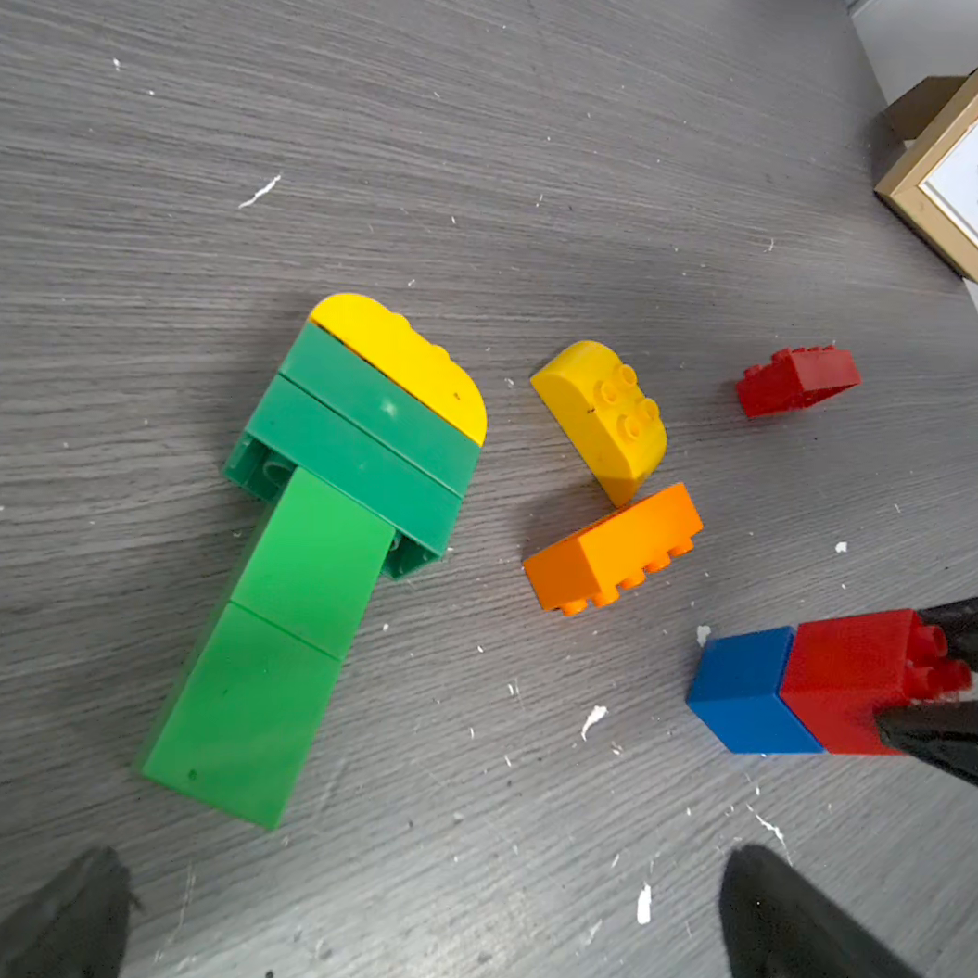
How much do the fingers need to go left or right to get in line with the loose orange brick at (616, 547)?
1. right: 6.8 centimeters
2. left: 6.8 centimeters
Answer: 1
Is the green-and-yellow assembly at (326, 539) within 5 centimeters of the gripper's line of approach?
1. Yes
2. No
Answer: 1
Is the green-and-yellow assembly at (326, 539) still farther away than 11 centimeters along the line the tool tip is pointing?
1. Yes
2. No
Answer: 2
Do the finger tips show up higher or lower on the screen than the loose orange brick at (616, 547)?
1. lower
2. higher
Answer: 1
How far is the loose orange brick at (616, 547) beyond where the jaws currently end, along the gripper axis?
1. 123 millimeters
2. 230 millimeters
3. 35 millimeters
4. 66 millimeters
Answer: 1
